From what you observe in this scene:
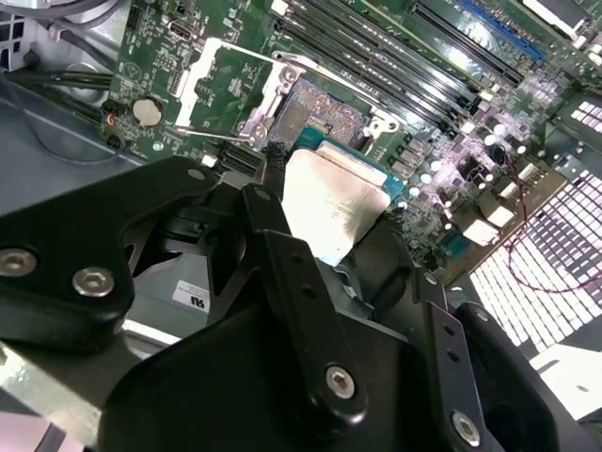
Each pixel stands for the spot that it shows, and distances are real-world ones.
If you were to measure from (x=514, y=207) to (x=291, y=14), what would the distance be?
0.697 feet

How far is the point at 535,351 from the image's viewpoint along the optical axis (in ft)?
0.728

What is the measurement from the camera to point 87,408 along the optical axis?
0.180ft

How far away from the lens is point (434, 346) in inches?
3.27

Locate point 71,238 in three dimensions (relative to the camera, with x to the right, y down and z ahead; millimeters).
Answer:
(-41, 3, 66)

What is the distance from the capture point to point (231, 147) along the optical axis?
28.5 cm

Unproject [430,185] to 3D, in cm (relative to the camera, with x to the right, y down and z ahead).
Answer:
(10.5, -3.1, 29.9)

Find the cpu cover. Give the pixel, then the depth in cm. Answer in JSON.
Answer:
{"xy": [193, 79], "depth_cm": 21.4}

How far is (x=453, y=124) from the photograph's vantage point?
0.261 meters

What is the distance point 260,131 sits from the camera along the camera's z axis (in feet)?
0.890

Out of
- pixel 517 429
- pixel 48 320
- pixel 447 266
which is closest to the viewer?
pixel 48 320

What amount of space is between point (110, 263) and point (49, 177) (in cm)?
21.4

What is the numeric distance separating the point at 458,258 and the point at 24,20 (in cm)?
36.7

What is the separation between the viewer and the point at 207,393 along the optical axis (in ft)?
0.189

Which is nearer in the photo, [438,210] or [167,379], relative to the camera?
[167,379]

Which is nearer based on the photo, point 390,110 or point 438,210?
point 390,110

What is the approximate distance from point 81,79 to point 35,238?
261mm

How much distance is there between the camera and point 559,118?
260 millimetres
